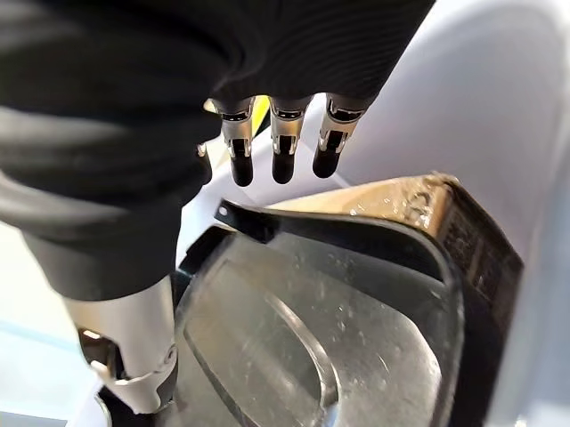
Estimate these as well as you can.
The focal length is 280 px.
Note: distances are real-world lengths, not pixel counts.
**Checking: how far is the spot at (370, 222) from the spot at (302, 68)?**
Roughly 0.092 m.

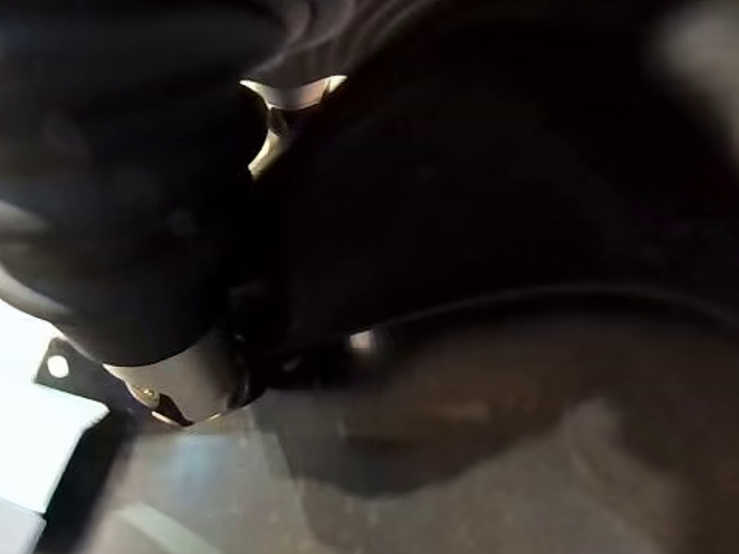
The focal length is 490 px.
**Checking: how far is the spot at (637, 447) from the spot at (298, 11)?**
Roughly 0.087 m.

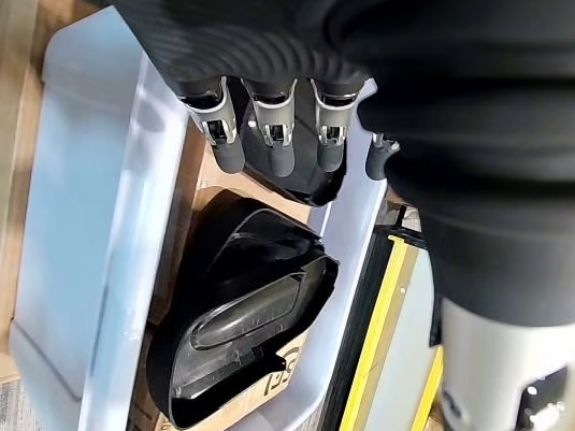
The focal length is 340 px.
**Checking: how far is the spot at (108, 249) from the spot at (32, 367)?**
Roughly 0.272 m.

